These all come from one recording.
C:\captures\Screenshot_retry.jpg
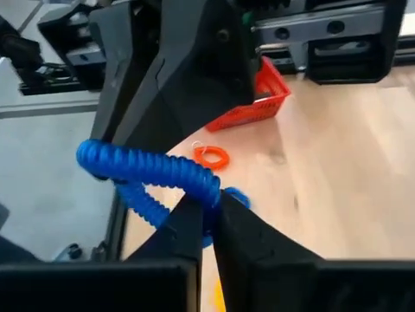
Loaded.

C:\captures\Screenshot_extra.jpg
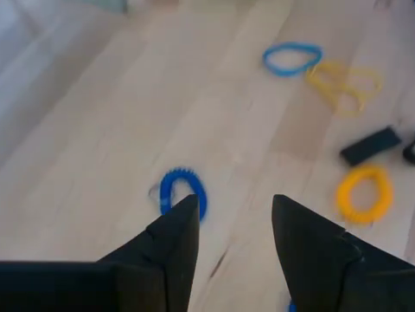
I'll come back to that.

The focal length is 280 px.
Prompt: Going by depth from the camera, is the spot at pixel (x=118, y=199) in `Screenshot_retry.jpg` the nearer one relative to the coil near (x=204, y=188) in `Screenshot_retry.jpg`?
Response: No

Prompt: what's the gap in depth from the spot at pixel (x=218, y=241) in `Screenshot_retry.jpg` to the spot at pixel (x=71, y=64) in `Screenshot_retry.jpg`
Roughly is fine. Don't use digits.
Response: Eighty-six millimetres

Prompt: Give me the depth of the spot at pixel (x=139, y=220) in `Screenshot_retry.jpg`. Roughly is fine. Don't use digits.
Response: Three hundred ninety-two millimetres

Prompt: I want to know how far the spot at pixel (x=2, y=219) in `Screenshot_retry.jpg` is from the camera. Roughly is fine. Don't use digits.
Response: Seven hundred forty-eight millimetres

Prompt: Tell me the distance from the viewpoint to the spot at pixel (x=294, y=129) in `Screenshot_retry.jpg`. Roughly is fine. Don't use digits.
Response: Four hundred eighty-three millimetres

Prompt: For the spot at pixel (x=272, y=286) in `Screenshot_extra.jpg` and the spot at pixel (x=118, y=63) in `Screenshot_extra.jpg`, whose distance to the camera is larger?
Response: The spot at pixel (x=118, y=63) in `Screenshot_extra.jpg`

